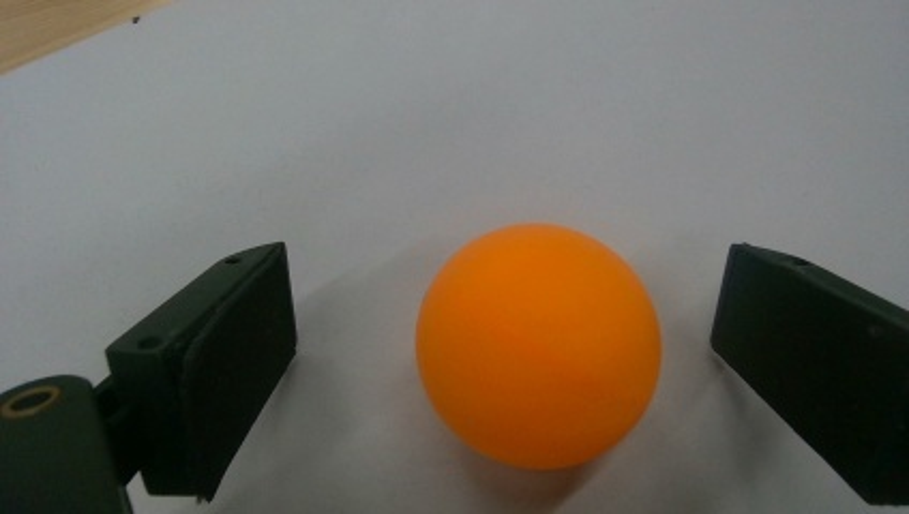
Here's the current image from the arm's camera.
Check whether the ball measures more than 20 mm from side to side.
yes
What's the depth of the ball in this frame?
about 67 mm
